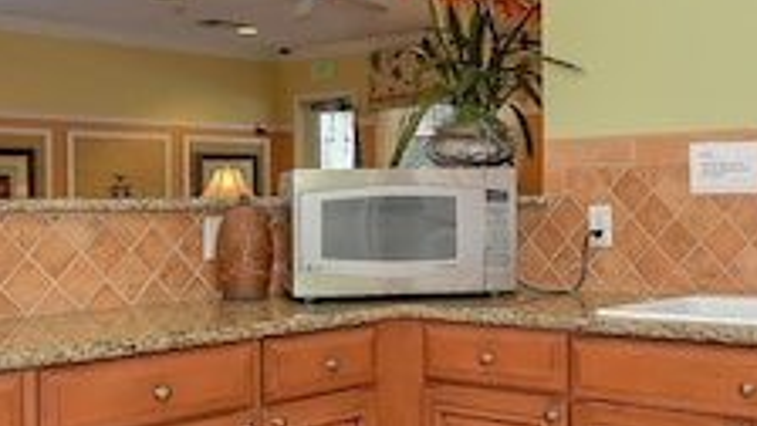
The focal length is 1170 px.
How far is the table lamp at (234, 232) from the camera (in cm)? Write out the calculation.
Edges: (231, 164), (249, 301)
Real size ≈ 33.3 cm
Size in the image = √((249 - 231)² + (301 - 164)²) = 138 px
Distance from the camera = focal length × real size / size in the image = 1170 × 33.3 / 138 = 282.3 cm
